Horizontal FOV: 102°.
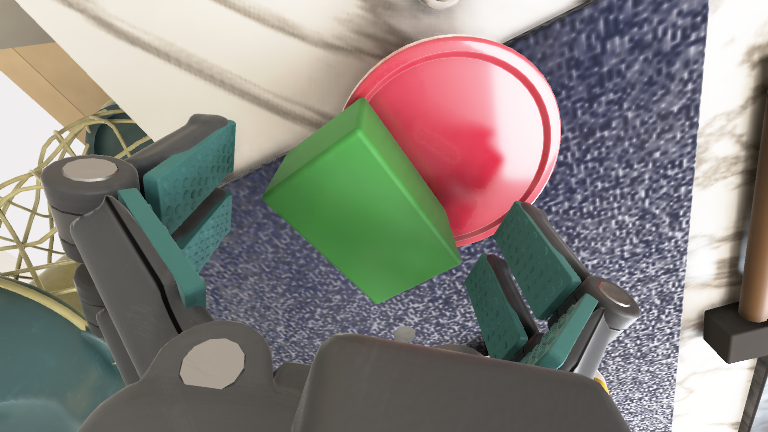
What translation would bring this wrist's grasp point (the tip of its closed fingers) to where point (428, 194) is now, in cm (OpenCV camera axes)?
(2.6, -0.9, 0.5)

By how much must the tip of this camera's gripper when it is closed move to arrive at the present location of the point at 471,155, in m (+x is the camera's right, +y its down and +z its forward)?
(0.047, -0.028, 0.011)

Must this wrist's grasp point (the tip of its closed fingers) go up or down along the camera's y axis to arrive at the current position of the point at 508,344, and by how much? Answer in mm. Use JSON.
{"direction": "down", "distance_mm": 48}

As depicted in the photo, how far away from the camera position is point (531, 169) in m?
0.151

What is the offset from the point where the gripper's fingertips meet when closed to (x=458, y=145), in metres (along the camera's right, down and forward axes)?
(0.040, -0.032, 0.008)

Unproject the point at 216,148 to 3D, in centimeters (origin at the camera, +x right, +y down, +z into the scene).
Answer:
(-5.3, -2.2, 10.1)

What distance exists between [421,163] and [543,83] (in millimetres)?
59

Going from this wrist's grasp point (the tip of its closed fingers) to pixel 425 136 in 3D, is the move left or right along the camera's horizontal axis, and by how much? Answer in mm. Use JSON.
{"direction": "right", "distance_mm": 25}

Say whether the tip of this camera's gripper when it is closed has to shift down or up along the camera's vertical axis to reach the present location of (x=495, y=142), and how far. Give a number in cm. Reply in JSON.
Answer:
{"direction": "up", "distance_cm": 3.3}

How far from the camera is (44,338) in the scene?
1.527ft

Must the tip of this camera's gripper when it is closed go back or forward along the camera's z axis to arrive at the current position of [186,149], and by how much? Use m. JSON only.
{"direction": "back", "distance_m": 0.048}

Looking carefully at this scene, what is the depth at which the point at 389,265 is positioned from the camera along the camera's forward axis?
128 mm

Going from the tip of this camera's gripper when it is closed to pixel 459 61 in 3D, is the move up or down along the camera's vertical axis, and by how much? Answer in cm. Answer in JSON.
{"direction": "up", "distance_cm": 6.0}

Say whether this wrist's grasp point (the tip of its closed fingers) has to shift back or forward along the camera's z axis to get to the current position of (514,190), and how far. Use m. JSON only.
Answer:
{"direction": "forward", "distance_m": 0.022}

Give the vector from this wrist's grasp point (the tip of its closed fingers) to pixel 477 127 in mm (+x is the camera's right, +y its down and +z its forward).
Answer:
(47, -38, 3)

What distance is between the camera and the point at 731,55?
177mm

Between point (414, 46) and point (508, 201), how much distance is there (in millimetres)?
87

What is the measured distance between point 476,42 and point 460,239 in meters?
0.095

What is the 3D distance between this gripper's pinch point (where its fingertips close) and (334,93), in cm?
9.0

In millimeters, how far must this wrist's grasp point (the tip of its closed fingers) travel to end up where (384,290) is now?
33
